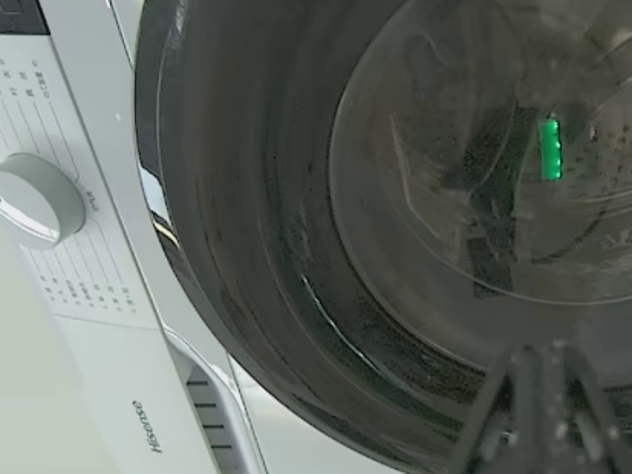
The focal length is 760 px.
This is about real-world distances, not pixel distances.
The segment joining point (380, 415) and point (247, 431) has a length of 0.117 m.
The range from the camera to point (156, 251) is 0.519 m.
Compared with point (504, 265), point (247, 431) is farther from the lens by 0.094 m.
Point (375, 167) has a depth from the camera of 0.431 m.
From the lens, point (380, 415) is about 0.498 m away.
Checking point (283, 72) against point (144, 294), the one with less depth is point (283, 72).
